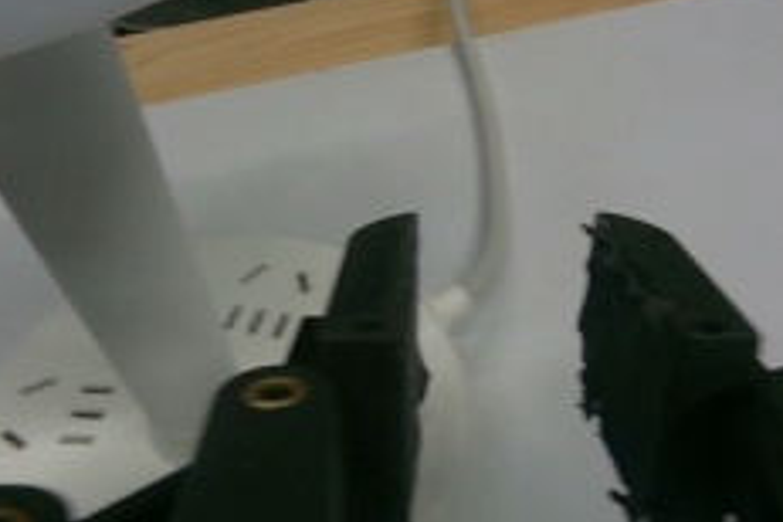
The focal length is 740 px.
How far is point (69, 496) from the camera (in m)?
0.153
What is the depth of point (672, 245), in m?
0.096
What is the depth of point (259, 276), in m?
0.192
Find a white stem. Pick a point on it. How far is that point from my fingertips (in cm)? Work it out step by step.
Where the fingertips would meet: at (500, 300), depth: about 11.4 cm
White stem: at (83, 235), depth: about 11.0 cm
Forward = object depth - fingertip depth = 11.0 - 11.4 = -0.4 cm
Right of the fingertips: about -6.3 cm
Down from the fingertips: about -1.0 cm
Distance = sqrt(forward^2 + right^2 + down^2) = sqrt((-0.4)^2 + (-6.3)^2 + (-1.0)^2) = 6.4 cm
